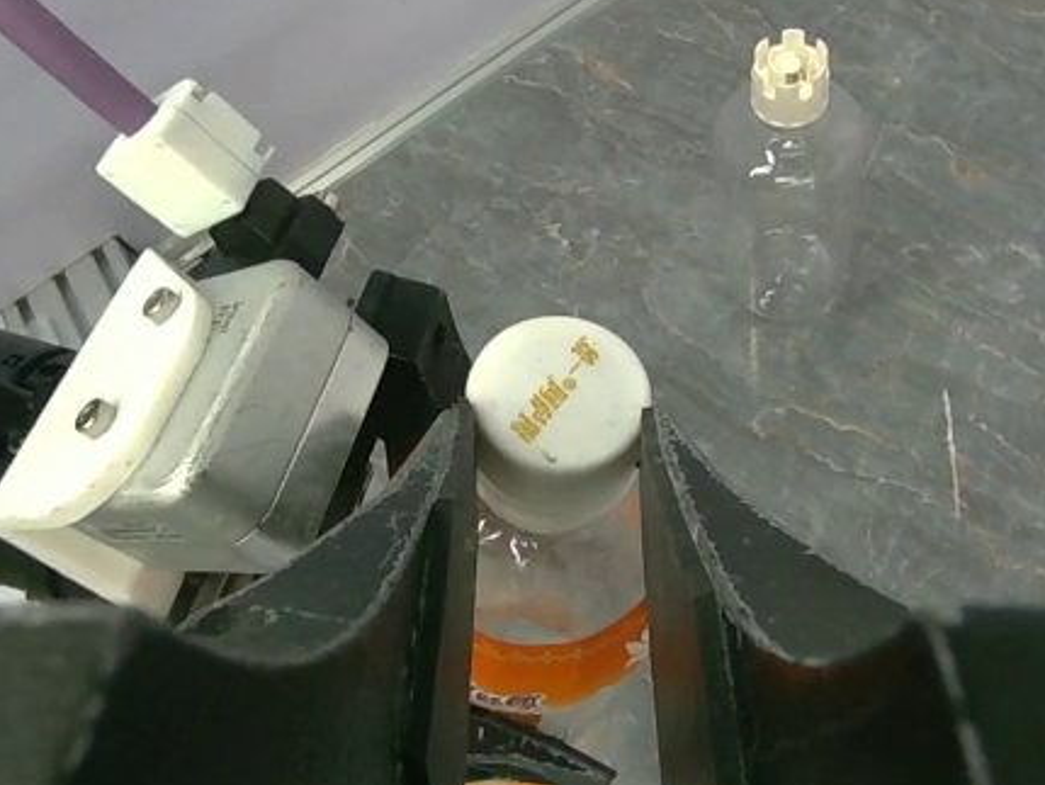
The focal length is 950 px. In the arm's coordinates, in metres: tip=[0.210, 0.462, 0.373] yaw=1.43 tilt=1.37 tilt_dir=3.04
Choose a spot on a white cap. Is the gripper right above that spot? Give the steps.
White cap: pixel (557, 387)
Where the gripper would land: (564, 431)
Error right in the image ≈ 0.001 m
Error up in the image ≈ 0.003 m
Image right, in the arm's axes = (cos(yaw), sin(yaw)) = (cos(1.43), sin(1.43)) = (0.140, 0.990)
Image up, in the arm's axes = (-sin(yaw), cos(yaw)) = (-0.990, 0.140)
Move = error right * image right + error up * image up = 0.001 * (0.140, 0.990) + 0.003 * (-0.990, 0.140) = (-0.003, 0.001) m
New position = tip + move = (0.210, 0.462) + (-0.003, 0.001) = (0.207, 0.463) m
Distance to move = sqrt((-0.003)^2 + 0.001^2) = 0.003 m
Lined up (within 0.02 m)? 0.003 < 0.02, so yes
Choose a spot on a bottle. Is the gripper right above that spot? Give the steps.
Bottle: pixel (793, 139)
Where the gripper would land: (564, 431)
Error right in the image ≈ 0.063 m
Error up in the image ≈ 0.204 m
Image right, in the arm's axes = (cos(yaw), sin(yaw)) = (cos(1.43), sin(1.43)) = (0.140, 0.990)
Image up, in the arm's axes = (-sin(yaw), cos(yaw)) = (-0.990, 0.140)
Move = error right * image right + error up * image up = 0.063 * (0.140, 0.990) + 0.204 * (-0.990, 0.140) = (-0.193, 0.091) m
New position = tip + move = (0.210, 0.462) + (-0.193, 0.091) = (0.017, 0.553) m
Distance to move = sqrt((-0.193)^2 + 0.091^2) = 0.213 m
Lined up (within 0.02 m)? 0.213 >= 0.02, so no
